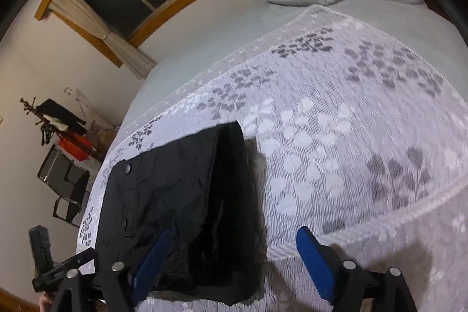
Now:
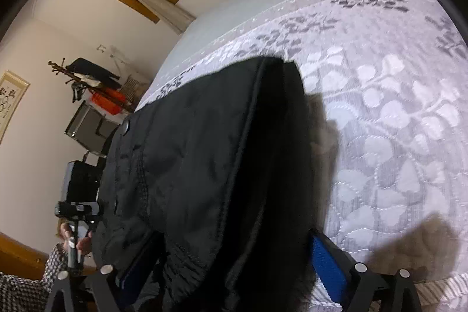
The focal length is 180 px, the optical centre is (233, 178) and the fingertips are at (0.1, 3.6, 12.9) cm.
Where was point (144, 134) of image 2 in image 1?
[150, 171]
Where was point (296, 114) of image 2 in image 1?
[240, 152]
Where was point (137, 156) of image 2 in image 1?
[144, 185]
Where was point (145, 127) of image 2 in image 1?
[150, 166]
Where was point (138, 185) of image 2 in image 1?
[149, 203]
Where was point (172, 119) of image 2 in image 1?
[169, 160]
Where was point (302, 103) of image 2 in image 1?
[244, 145]
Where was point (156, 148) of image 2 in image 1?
[160, 179]
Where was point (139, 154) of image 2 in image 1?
[148, 184]
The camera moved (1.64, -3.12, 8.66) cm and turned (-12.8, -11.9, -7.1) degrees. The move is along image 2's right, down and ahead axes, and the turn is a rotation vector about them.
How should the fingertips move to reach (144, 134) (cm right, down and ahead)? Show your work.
Match in image 1: (150, 171)
Lens distortion: significant, but it mostly cancels in the depth
Without the rotation = (150, 171) rotated by (12.8, 11.9, 7.1) degrees = (194, 124)
Parallax in x = 194 - 144 = 50 px
Pixels from centre = 194 - 233 = -39 px
Depth = (focal length * move right - pixels from centre * move ahead) / parallax = (180 * 1.64 - (-39) * 8.66) / 50 = (295.2 - (-337.74)) / 50 = 632.94 / 50 = 12.7 cm
Right of the camera: about -7.0 cm
Down from the camera: about -3.5 cm
From the fingertips = (right, down, depth) - fingertips = (-7.0, -3.5, 12.7) - (0.1, 3.6, 12.9) = (-7.1, -7.1, -0.2) cm
Between the fingers? no
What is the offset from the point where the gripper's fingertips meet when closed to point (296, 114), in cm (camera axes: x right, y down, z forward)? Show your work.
Match in image 1: (240, 152)
Lens distortion: too large to triangulate
Estimated depth: about 11.2 cm
Right of the camera: about 4.3 cm
Down from the camera: about -4.4 cm
From the fingertips = (right, down, depth) - fingertips = (4.3, -4.4, 11.2) - (0.1, 3.6, 12.9) = (4.2, -8.0, -1.7) cm
Between the fingers? no
